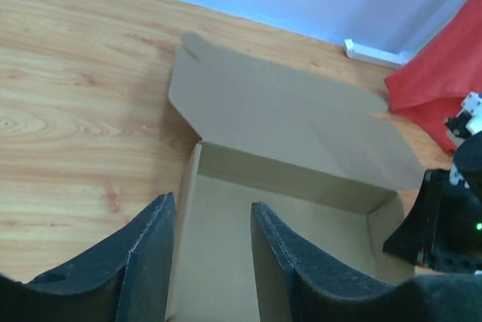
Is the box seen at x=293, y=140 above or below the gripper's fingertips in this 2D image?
above

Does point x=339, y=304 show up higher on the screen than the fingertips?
no

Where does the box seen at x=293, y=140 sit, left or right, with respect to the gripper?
right

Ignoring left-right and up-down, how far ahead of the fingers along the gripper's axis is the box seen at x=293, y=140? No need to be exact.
about 26 centimetres

